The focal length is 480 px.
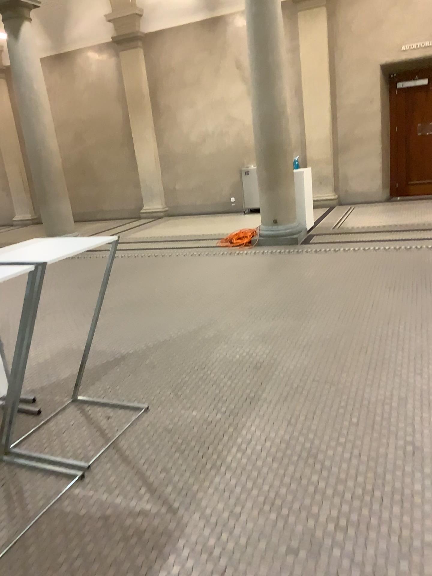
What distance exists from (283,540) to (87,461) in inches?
44.0

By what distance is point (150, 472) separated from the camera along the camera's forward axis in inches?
92.1

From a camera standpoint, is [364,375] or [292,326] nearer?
[364,375]

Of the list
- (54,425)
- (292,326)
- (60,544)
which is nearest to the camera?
(60,544)

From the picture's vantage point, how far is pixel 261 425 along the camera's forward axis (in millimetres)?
2645

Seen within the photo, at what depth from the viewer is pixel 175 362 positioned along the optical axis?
3543 mm

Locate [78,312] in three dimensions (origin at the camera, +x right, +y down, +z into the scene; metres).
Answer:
(-1.39, 0.32, 4.89)

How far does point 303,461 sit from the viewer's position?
2.30 meters

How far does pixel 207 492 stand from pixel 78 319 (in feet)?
9.52

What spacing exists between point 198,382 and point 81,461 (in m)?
0.96

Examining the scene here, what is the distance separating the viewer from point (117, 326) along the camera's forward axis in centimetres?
443

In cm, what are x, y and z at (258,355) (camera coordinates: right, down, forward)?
(32, 54, 351)

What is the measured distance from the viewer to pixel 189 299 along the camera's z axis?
488cm

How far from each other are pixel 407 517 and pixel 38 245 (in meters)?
2.08

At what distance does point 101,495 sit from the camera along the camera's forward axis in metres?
2.22

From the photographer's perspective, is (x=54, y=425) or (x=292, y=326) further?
(x=292, y=326)

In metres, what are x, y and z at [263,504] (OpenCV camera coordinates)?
(0.21, 0.95, 2.05)

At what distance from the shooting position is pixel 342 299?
4.50 meters

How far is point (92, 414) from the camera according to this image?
2.93 meters

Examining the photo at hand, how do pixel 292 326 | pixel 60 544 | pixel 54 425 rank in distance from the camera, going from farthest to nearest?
1. pixel 292 326
2. pixel 54 425
3. pixel 60 544

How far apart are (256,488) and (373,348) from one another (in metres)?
1.63

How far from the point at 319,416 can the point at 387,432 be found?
37 cm
